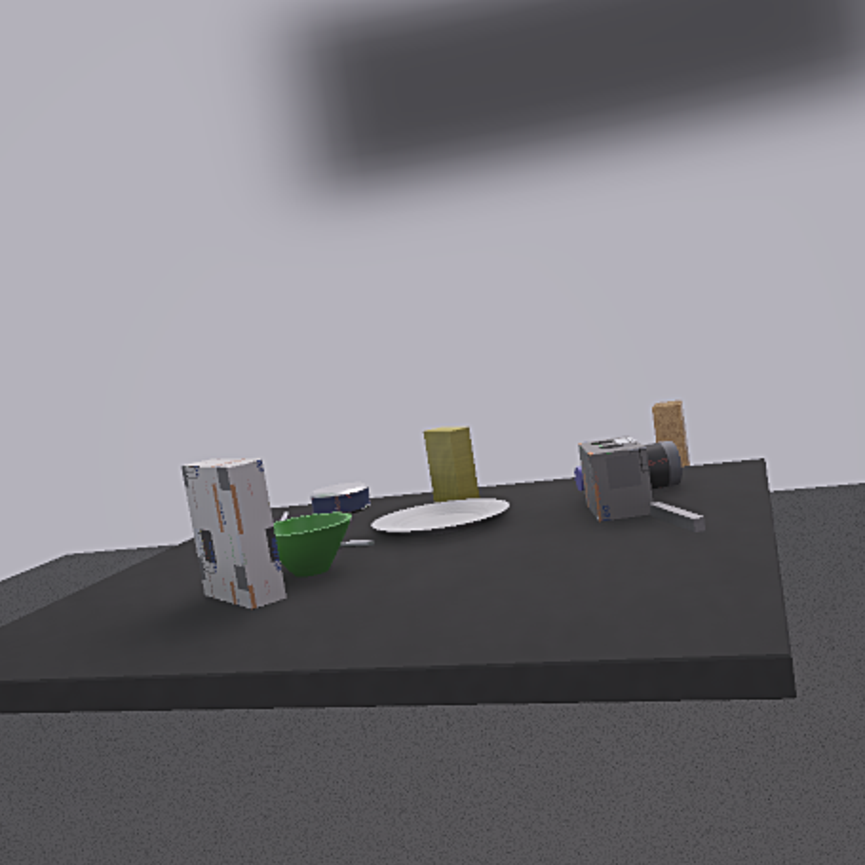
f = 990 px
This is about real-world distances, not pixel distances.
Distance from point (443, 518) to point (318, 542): 25.8 cm
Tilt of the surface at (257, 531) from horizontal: 90 deg
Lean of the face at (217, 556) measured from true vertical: 0 deg
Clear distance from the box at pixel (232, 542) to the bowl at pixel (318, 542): 2.0 cm
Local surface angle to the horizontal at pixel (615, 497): 90 deg
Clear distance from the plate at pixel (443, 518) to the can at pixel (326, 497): 13.3 cm
